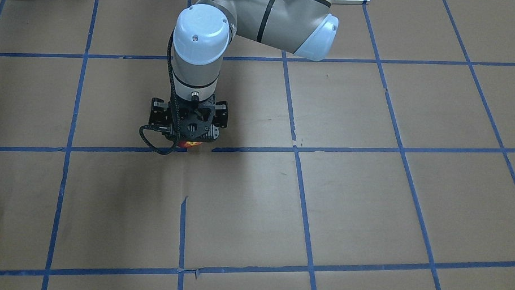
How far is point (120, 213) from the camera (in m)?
0.78
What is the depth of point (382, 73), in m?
0.98
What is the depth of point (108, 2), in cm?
104.3
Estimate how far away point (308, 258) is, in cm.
75.5
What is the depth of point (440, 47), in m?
1.03
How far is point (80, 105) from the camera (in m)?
0.90
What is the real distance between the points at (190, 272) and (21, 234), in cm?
33.0
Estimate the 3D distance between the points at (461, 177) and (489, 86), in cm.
27.0
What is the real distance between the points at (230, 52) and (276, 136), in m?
0.24
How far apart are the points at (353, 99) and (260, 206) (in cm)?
34.7
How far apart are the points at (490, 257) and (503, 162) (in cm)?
22.0
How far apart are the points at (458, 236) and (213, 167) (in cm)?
51.1
